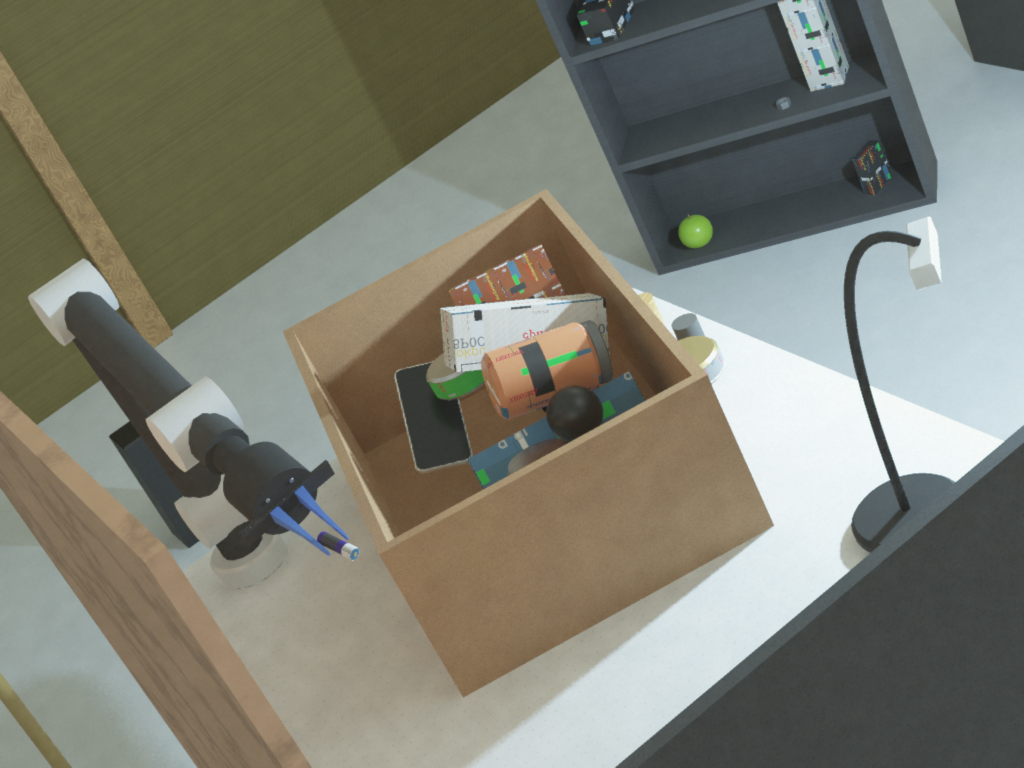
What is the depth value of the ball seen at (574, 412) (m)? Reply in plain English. That's 2.23 m.
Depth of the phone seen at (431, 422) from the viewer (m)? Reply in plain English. It's roughly 2.49 m from the lens.
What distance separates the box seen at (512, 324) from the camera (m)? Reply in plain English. That's 2.35 m.
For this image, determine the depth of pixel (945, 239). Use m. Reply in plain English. I'd estimate 3.90 m.
